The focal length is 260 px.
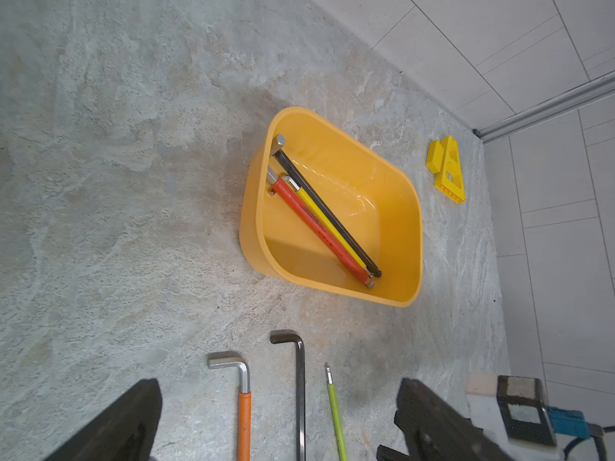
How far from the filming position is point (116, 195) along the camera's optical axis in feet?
0.652

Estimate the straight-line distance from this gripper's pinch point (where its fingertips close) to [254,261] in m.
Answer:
0.156

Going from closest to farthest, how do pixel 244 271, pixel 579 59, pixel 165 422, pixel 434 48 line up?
pixel 165 422
pixel 244 271
pixel 434 48
pixel 579 59

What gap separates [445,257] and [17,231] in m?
0.603

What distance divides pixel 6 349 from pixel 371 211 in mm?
400

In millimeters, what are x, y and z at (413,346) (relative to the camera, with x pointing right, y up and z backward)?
(163, -173, -419)

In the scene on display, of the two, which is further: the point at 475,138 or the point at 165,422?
the point at 475,138

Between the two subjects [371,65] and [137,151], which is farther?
[371,65]

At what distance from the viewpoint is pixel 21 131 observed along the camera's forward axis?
167mm

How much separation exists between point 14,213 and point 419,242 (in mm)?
399

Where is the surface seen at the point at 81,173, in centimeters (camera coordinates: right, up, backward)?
(-17.8, 4.2, -18.6)

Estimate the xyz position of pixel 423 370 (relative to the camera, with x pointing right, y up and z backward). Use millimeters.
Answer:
(184, -211, -427)

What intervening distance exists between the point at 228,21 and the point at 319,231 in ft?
0.830

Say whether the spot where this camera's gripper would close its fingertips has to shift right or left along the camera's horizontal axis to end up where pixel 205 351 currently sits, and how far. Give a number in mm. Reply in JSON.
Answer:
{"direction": "left", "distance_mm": 83}

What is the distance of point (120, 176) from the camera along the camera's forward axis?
203mm

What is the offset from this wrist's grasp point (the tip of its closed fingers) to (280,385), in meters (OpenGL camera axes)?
(-0.019, -0.099, -0.171)

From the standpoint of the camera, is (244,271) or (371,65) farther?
(371,65)

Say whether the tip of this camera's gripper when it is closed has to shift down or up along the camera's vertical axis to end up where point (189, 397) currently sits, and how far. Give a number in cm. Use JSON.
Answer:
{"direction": "down", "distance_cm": 8.0}

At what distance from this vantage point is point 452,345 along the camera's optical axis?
1.630 feet

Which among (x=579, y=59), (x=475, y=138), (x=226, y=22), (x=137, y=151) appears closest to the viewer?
(x=137, y=151)

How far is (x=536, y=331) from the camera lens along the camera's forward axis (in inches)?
26.00

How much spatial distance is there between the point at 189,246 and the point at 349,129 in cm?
29.6

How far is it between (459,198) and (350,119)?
0.325 meters

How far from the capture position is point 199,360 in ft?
0.710

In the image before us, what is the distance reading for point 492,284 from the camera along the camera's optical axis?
66.4cm

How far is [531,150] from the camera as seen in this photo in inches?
28.32

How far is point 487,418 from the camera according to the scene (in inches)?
8.77
